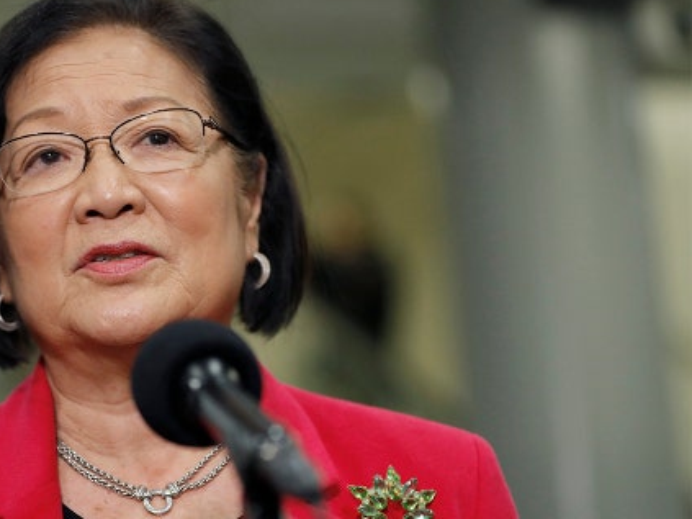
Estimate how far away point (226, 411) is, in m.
1.991
